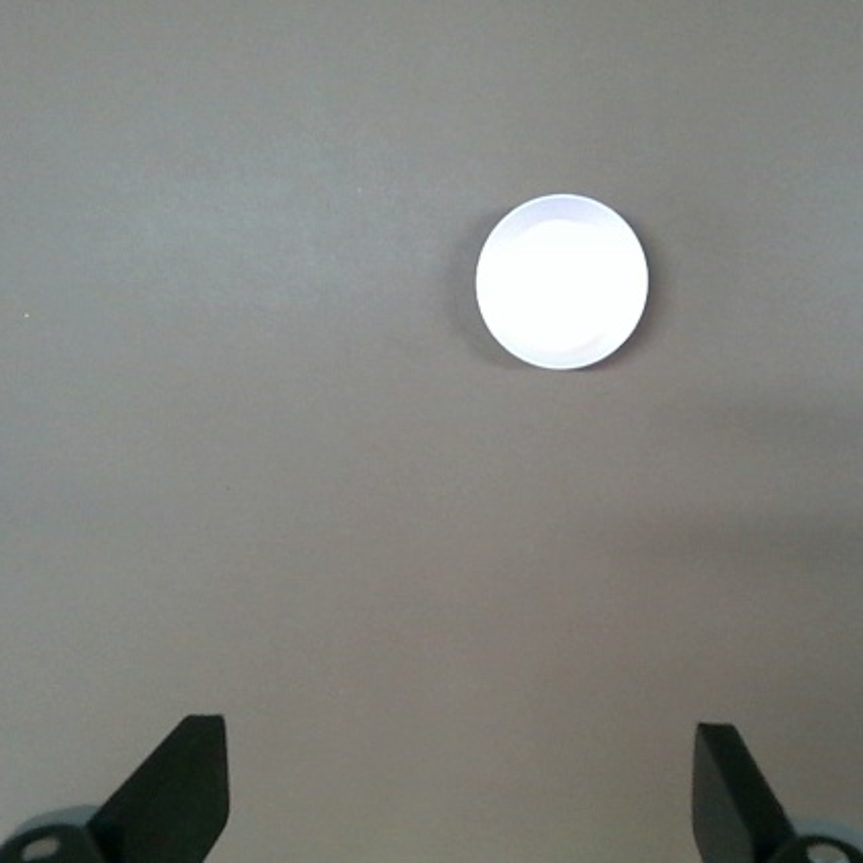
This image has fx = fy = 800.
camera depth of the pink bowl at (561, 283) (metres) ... 0.59
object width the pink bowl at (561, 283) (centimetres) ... 12
